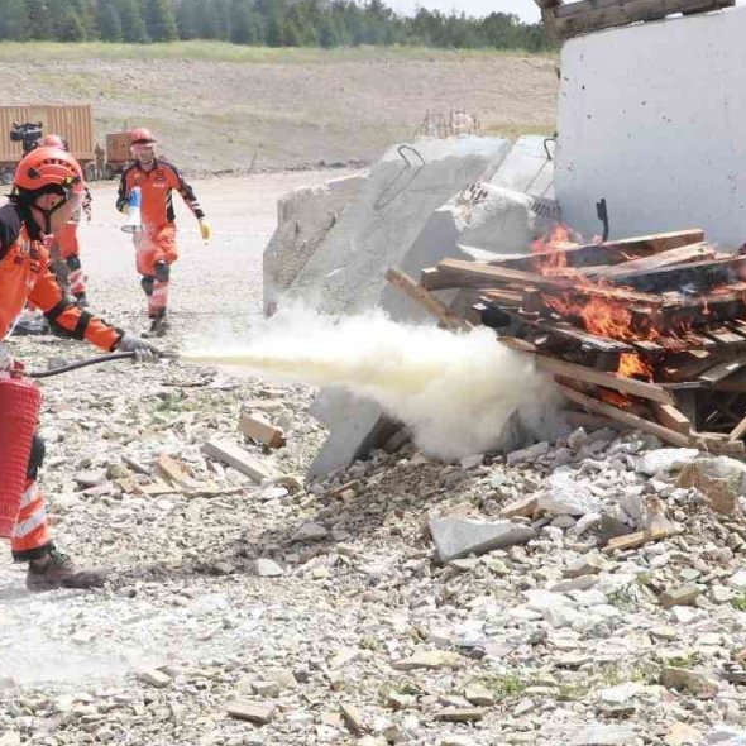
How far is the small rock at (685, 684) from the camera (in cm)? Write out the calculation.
Endpoints: (658, 674), (720, 690)
Physical size ≈ 20.2 cm
Size in the image = sqrt((720 - 658)^2 + (690 - 674)^2) = 64 px
Focal length ≈ 1480 px
Distance from the camera = focal length * physical size / size in the image = 1480 * 20.2 / 64 = 467.1 cm
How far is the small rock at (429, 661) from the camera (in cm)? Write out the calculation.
Endpoints: (393, 662), (464, 660)
Physical size ≈ 24.5 cm
Size in the image = sqrt((464 - 393)^2 + (662 - 660)^2) = 71 px
Distance from the camera = focal length * physical size / size in the image = 1480 * 24.5 / 71 = 510.7 cm
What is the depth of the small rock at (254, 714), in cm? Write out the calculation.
Endpoints: (225, 709), (275, 715)
Physical size ≈ 16.1 cm
Size in the image = sqrt((275 - 225)^2 + (715 - 709)^2) = 50 px
Distance from the camera = focal length * physical size / size in the image = 1480 * 16.1 / 50 = 476.6 cm
